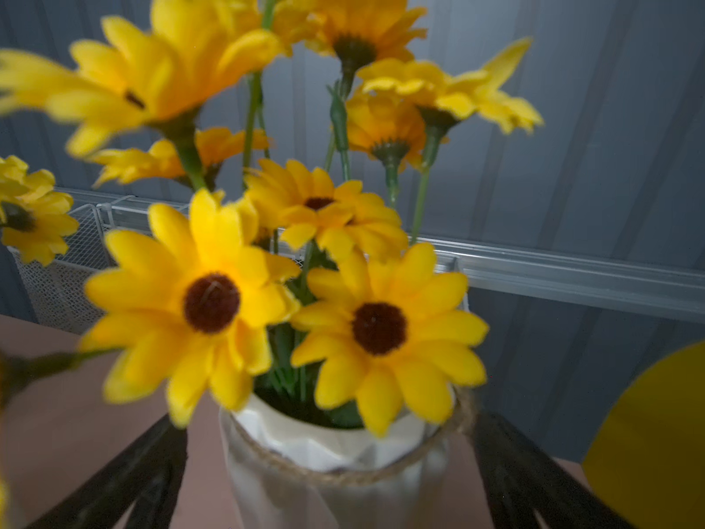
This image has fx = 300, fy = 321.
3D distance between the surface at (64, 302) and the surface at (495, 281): 37.6 cm
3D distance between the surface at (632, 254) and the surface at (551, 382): 14.7 cm
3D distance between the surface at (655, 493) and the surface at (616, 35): 25.3 cm
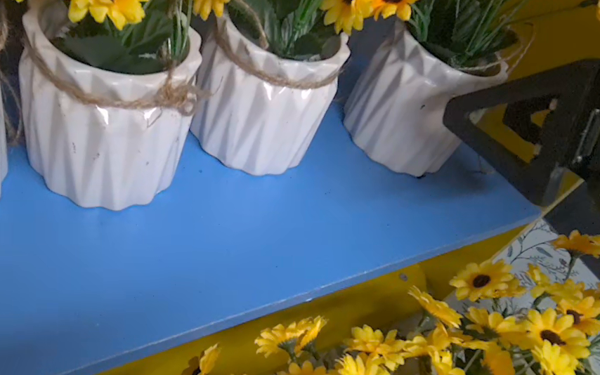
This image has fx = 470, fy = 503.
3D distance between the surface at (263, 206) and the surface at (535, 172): 14.8 cm
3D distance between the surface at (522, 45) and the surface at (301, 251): 21.4 cm
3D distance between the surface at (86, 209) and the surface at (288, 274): 12.1 cm
